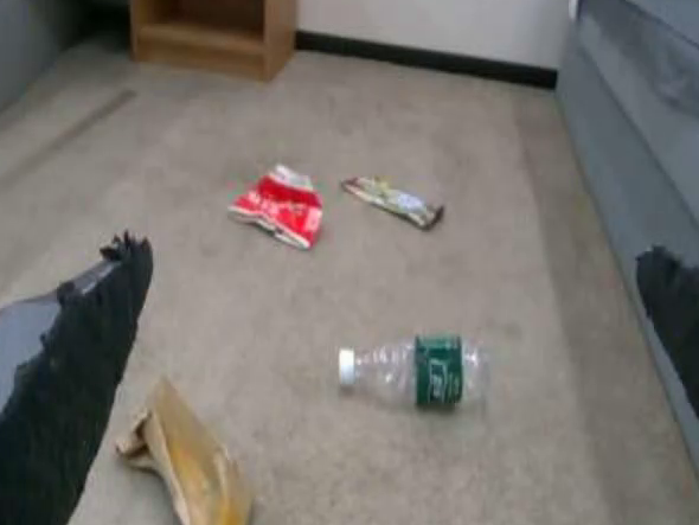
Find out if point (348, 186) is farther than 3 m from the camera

nope

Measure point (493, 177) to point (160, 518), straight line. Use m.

Estimated: 0.89 m.

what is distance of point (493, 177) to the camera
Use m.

That's 1.23 m.

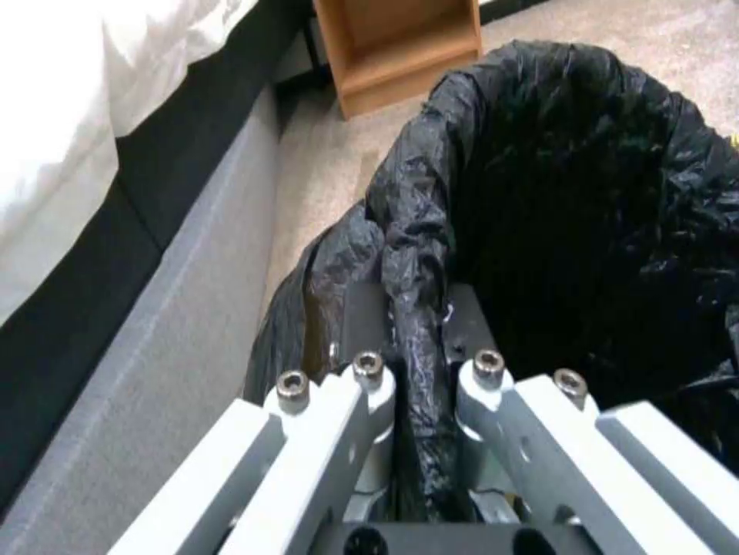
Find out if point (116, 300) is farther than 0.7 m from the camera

nope

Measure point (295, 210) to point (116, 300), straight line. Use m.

Estimated: 0.47 m.

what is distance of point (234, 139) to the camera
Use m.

That's 0.69 m.

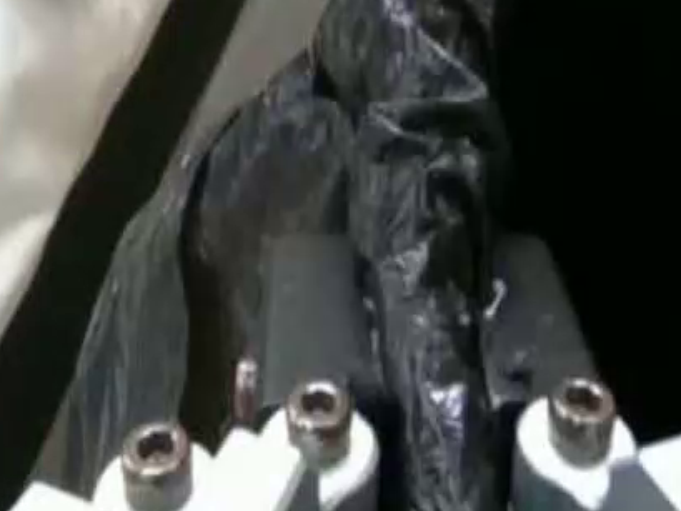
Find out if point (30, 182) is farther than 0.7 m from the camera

nope

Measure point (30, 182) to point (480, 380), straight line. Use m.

Estimated: 0.27 m.

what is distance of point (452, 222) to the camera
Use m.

That's 0.11 m.

